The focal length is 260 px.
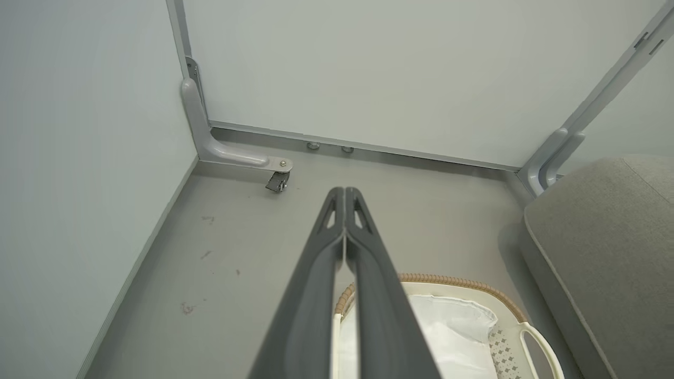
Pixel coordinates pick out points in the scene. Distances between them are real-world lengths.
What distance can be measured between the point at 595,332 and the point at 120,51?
2.664ft

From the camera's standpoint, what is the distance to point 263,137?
76.7 cm

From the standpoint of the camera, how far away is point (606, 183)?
0.43 metres

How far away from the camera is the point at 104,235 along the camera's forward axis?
310mm

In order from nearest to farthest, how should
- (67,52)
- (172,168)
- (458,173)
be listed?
(67,52) < (172,168) < (458,173)

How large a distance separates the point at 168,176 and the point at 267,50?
316mm

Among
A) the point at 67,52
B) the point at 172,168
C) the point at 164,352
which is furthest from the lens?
the point at 172,168

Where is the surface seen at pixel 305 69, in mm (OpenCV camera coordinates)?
(-69, -246, 562)

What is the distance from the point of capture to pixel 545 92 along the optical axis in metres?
0.61

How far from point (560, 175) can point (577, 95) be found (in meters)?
0.31

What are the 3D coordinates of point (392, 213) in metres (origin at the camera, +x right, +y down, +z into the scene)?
(0.141, 0.085, 0.659)

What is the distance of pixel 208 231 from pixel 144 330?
19.6 cm

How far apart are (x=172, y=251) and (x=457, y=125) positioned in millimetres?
722

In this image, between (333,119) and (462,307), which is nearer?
(462,307)

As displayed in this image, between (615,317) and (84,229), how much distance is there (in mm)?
751

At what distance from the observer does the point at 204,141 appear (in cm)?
53.2

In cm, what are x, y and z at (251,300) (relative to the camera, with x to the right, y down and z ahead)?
(-15.4, 21.8, 46.0)

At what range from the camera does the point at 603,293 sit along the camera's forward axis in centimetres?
39.6

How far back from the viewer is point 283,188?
0.63 meters

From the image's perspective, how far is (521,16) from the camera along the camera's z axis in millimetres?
490

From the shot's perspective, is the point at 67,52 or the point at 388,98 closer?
the point at 67,52

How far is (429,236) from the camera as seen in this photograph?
0.63 meters

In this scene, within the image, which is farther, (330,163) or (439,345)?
(330,163)
